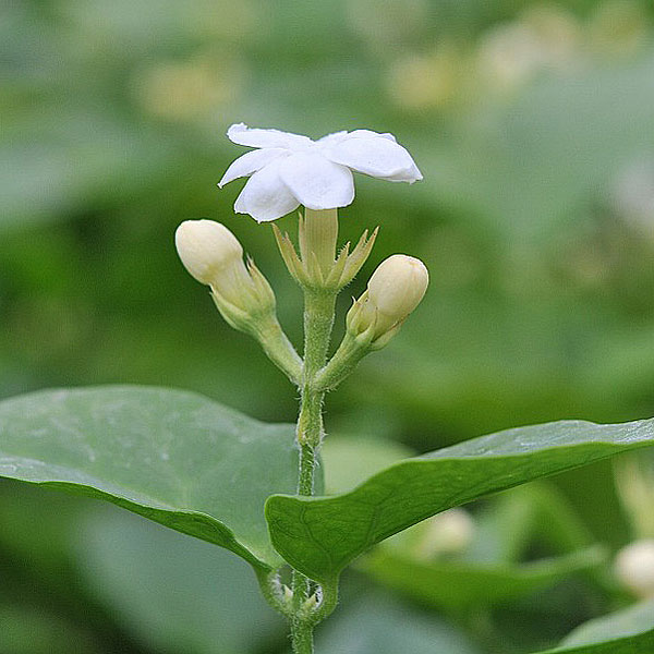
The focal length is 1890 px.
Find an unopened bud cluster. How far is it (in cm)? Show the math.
Position in the image: (225, 271)
Endpoints: (184, 221), (259, 315)
Apparent size = √((259 - 184)² + (315 - 221)²) = 120 px
Physical size ≈ 1.6 cm
Depth = focal length · physical size / apparent size = 1890 · 1.6 / 120 = 25.2 cm
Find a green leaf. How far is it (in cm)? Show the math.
Position in the image: (473, 576)
Endpoints: (366, 571), (602, 560)
Apparent size = √((602 - 366)² + (571 - 560)²) = 236 px
Physical size ≈ 3.7 cm
Depth = focal length · physical size / apparent size = 1890 · 3.7 / 236 = 29.6 cm
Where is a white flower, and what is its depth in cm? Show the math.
Position in the image: (310, 169)
Endpoints: (220, 180), (410, 158)
Apparent size = √((410 - 220)² + (180 - 158)²) = 191 px
Physical size ≈ 2.3 cm
Depth = focal length · physical size / apparent size = 1890 · 2.3 / 191 = 22.8 cm
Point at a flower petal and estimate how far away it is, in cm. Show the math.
Position in the image: (374, 156)
Endpoints: (327, 146), (419, 170)
Apparent size = √((419 - 327)² + (170 - 146)²) = 95 px
Physical size ≈ 1.1 cm
Depth = focal length · physical size / apparent size = 1890 · 1.1 / 95 = 21.9 cm
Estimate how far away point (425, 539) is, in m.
0.332
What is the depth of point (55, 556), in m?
0.405
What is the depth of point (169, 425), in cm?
25.9
